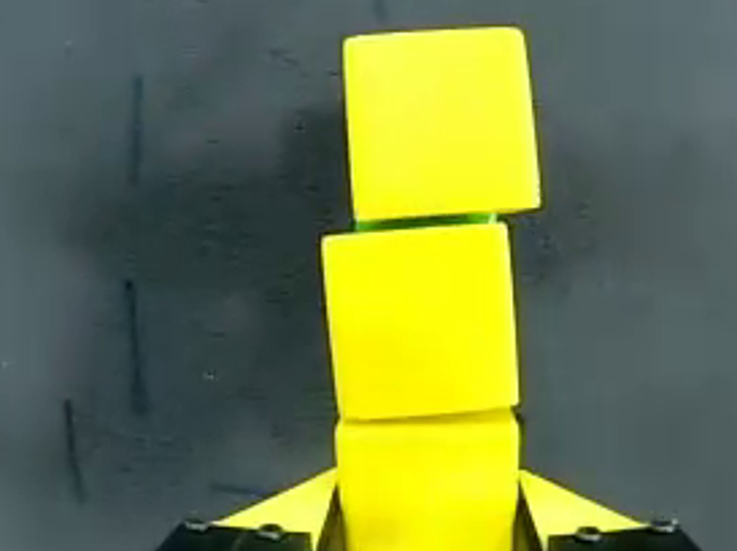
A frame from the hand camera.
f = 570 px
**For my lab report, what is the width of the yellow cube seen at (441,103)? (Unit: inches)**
roughly 1.1 inches

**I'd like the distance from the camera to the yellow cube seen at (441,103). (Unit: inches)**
The yellow cube seen at (441,103) sits about 3.5 inches away.

